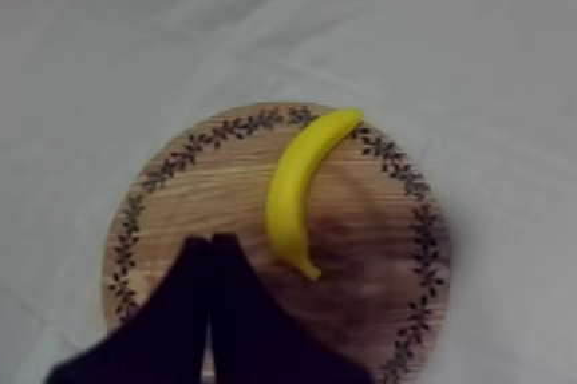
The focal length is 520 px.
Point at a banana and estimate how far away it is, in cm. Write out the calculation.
Position in the image: (328, 130)
Edge pixels: (286, 261), (325, 114)
Size in pixels = √((325 − 286)² + (261 − 114)²) = 152 px
True size ≈ 12.6 cm
Distance from the camera = focal length × true size ÷ size in pixels = 520 × 12.6 ÷ 152 = 43.1 cm
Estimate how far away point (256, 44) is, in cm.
52.8
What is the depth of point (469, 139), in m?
0.429
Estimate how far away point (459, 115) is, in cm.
44.0
